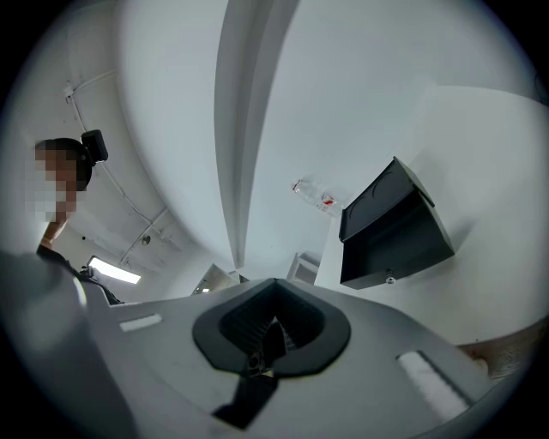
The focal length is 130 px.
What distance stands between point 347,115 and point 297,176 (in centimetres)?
37.4

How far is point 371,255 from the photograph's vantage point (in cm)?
29.1

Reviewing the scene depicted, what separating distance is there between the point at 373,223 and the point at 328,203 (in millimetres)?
376

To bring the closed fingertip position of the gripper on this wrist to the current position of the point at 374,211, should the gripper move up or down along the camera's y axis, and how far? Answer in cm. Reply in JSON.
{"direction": "up", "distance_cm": 6.9}

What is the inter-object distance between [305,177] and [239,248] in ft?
5.047

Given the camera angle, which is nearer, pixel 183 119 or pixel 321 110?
pixel 321 110

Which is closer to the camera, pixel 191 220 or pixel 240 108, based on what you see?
pixel 240 108

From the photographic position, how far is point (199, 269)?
8.227 feet

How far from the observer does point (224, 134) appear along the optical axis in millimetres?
555

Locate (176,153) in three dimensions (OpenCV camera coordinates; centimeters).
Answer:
(-69.1, -45.3, 71.7)

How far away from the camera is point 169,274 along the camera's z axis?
220.7 centimetres

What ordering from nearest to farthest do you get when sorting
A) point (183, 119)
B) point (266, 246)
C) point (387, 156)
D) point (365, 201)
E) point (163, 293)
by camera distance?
point (365, 201) < point (387, 156) < point (183, 119) < point (266, 246) < point (163, 293)

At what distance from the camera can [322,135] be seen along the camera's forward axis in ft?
1.570

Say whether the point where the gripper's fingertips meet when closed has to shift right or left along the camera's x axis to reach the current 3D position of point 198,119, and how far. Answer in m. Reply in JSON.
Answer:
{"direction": "left", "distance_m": 0.356}

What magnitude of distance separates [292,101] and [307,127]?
125 millimetres

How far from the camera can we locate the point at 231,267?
2.679 m

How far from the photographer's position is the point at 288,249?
1.245m

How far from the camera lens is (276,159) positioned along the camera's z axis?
0.650 metres

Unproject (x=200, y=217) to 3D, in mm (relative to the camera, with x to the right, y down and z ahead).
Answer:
(-830, -6, 1314)

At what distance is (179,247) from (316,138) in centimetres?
314.4

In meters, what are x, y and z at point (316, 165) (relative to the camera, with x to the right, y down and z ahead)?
(0.197, -0.256, 0.586)

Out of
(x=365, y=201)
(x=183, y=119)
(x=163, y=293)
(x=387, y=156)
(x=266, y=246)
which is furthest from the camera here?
(x=163, y=293)

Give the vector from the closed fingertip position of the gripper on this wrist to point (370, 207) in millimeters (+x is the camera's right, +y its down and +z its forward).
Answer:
(255, -79, 188)

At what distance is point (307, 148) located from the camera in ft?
1.791

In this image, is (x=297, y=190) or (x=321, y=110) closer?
(x=321, y=110)

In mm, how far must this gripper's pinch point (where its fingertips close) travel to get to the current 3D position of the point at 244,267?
2819

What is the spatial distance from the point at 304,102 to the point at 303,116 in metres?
0.056
